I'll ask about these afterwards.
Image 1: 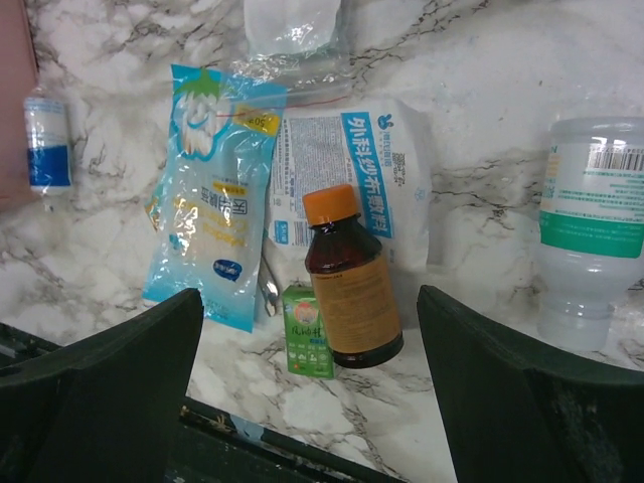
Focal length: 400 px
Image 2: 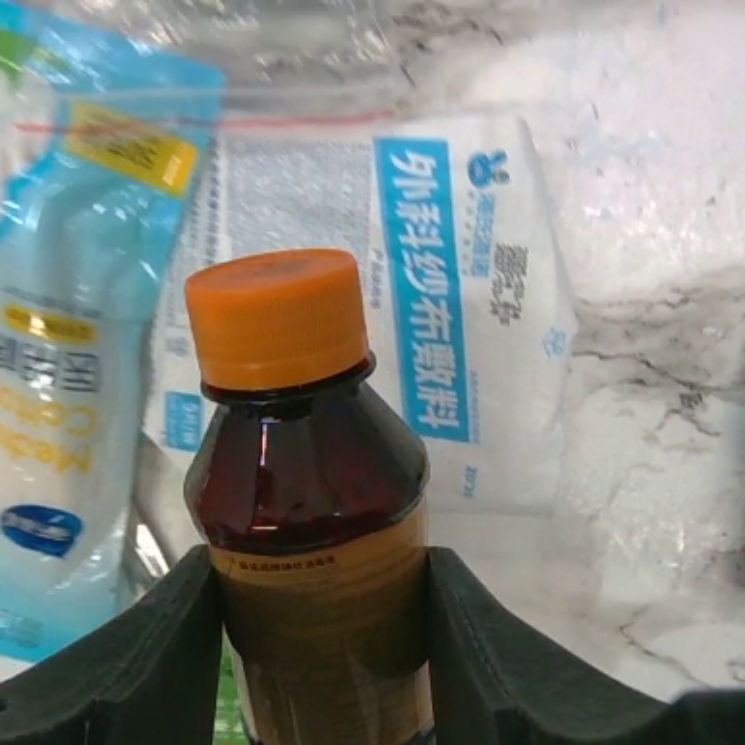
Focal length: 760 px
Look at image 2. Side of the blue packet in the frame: left.
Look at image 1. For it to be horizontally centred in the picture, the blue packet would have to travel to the right.
